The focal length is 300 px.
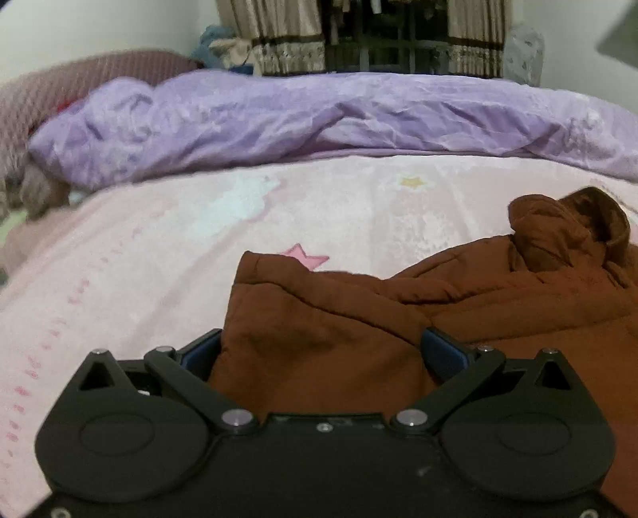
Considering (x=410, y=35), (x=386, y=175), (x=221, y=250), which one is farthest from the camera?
(x=410, y=35)

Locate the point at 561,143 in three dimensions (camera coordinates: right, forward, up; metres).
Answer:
(0.421, 0.375, 0.208)

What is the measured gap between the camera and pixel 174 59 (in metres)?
1.369

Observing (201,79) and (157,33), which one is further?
(157,33)

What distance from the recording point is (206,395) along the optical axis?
6.8 cm

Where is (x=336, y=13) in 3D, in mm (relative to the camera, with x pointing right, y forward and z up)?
(105, 2112, 2354)

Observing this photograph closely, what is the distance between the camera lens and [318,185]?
357 mm

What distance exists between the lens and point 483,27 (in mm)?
1552

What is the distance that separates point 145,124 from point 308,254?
607mm

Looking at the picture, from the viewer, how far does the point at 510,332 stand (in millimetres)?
136

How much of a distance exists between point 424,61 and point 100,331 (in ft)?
11.090

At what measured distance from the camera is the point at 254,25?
162.8 cm

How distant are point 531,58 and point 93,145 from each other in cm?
262.4

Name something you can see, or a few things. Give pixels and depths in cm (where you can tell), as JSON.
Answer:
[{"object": "dark red headboard", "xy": [60, 87]}, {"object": "crumpled purple duvet", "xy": [319, 119], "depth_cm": 43.5}, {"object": "large brown padded jacket", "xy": [459, 303], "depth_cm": 16.4}, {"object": "pink bed sheet", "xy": [160, 247], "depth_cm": 29.1}]

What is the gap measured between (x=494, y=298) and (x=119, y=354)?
10.37 inches

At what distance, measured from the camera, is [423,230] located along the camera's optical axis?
0.266 m

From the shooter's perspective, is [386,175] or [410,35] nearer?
[386,175]

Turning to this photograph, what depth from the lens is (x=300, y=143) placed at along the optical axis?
43.4 cm
